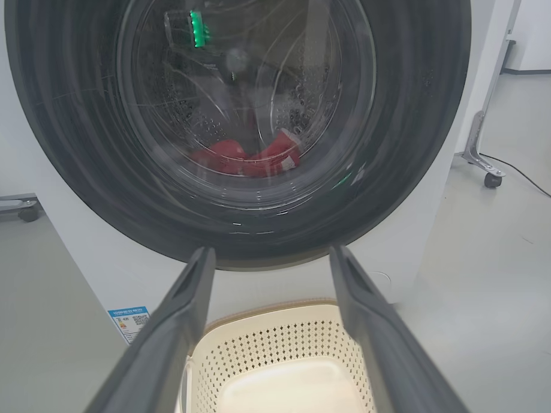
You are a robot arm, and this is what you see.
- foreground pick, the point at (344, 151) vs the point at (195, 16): The point at (195, 16)
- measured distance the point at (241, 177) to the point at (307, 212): 11.2 centimeters
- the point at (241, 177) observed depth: 42.7 centimeters
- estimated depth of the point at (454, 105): 33.0 centimeters
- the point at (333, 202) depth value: 38.5 centimeters
